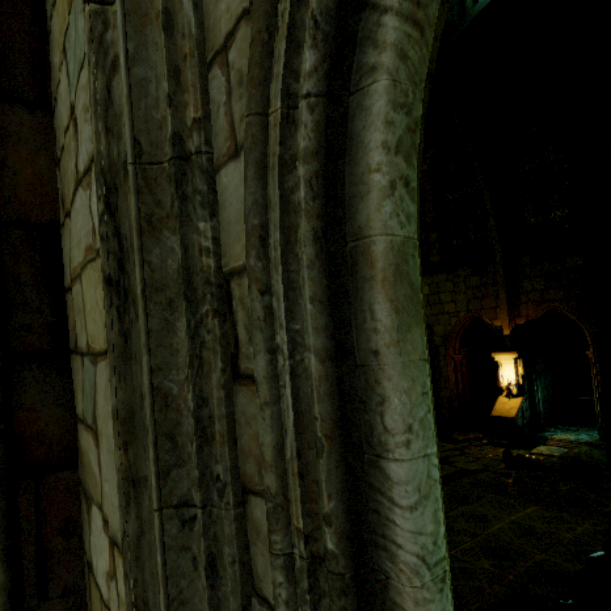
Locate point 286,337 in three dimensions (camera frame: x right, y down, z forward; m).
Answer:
(-0.05, 0.09, 1.09)

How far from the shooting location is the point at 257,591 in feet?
4.09

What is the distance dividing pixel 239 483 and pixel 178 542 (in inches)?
11.3

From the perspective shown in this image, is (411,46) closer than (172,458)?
Yes

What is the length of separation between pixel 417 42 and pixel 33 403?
2281 mm

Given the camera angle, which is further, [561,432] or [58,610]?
[561,432]

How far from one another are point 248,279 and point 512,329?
57.5 ft

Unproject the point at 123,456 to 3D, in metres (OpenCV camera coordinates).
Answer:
(-0.59, 0.49, 1.28)

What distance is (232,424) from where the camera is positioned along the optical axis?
4.35 feet

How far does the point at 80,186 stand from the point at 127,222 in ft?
1.70

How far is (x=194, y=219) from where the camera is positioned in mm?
1392

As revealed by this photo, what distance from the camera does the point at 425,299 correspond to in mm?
19874

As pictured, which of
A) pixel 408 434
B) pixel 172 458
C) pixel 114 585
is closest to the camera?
pixel 408 434

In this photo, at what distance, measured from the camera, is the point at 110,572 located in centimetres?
150

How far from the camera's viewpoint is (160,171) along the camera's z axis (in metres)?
1.42

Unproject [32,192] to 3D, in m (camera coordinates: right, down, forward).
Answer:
(-1.50, -0.62, 2.21)

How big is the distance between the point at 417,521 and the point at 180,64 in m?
1.56

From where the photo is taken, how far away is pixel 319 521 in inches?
41.4

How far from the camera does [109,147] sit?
1.38m

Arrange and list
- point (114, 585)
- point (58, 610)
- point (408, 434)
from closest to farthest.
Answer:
point (408, 434) → point (114, 585) → point (58, 610)

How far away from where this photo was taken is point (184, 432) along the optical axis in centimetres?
134

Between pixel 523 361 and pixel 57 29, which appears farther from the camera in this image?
pixel 523 361

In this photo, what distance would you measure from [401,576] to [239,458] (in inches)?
22.5
